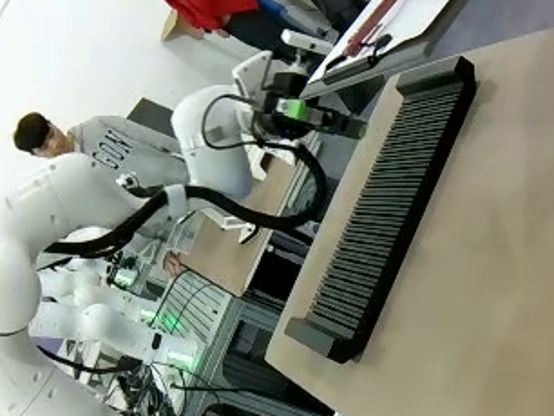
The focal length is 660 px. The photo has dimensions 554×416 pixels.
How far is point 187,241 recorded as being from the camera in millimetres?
2951

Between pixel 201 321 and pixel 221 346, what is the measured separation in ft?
0.596

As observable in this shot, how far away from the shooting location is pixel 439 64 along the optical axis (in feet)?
3.222

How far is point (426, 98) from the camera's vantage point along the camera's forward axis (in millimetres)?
1001

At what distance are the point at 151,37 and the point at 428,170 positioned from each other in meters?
4.674

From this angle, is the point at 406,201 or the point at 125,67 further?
the point at 125,67

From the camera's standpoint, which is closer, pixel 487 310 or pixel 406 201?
pixel 487 310

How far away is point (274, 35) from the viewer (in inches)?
147.52

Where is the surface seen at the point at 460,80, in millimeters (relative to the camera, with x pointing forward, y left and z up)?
(922, -264, 192)

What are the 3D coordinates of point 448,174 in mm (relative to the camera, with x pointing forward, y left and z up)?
(885, -236, 49)

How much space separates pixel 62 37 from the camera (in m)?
4.947

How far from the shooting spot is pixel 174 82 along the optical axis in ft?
17.480

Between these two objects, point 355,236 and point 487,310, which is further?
point 355,236

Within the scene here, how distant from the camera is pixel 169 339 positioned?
2102 millimetres

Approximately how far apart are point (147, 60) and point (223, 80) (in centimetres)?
66.9

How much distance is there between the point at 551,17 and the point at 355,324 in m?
2.093

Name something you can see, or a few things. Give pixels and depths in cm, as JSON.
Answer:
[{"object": "rack", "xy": [386, 201], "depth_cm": 96.8}]

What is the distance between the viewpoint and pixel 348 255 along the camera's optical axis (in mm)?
998
